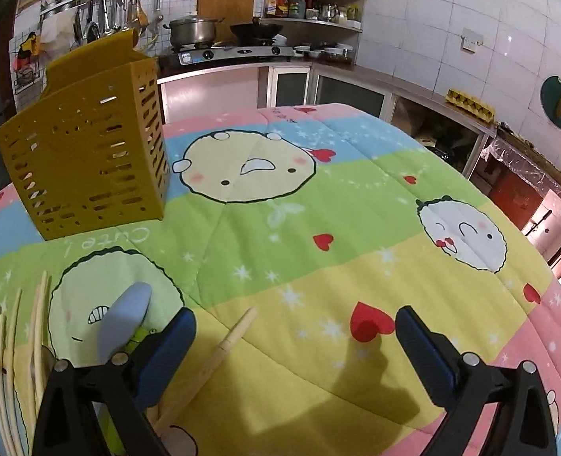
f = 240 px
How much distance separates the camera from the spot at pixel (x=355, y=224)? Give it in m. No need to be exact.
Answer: The spot at pixel (x=355, y=224) sits 0.18 m from the camera.
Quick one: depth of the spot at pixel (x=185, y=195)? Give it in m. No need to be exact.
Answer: The spot at pixel (x=185, y=195) appears at a camera distance of 0.21 m.
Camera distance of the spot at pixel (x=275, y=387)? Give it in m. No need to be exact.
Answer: The spot at pixel (x=275, y=387) lies at roughly 0.10 m from the camera.
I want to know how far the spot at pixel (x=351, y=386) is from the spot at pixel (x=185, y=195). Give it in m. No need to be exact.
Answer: Measured in 3D, the distance from the spot at pixel (x=351, y=386) to the spot at pixel (x=185, y=195) is 0.20 m.
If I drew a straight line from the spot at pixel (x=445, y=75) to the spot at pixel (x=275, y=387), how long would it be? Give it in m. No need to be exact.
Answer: The 3D distance between the spot at pixel (x=445, y=75) and the spot at pixel (x=275, y=387) comes to 1.85 m.
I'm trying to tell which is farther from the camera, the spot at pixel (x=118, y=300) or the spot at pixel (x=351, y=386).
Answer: Comparing how far the spot at pixel (x=118, y=300) and the spot at pixel (x=351, y=386) are from the camera, the farther is the spot at pixel (x=118, y=300).
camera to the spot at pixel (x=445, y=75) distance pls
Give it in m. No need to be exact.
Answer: Along the camera's viewing axis, the spot at pixel (x=445, y=75) is 1.11 m out.
